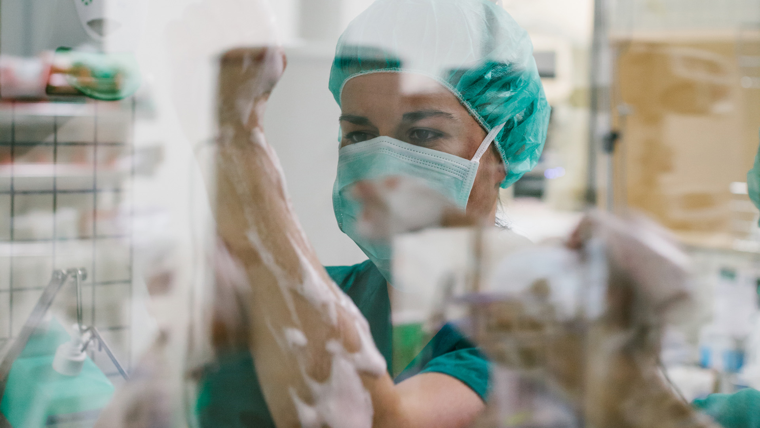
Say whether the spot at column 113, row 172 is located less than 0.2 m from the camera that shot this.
nope
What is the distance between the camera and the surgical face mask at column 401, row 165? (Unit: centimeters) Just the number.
61.3
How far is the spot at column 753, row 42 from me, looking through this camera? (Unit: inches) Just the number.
29.2
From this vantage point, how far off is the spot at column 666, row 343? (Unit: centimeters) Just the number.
72.4
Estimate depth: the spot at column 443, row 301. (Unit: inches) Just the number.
26.3
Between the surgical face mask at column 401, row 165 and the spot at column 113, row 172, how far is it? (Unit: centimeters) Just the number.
25.8
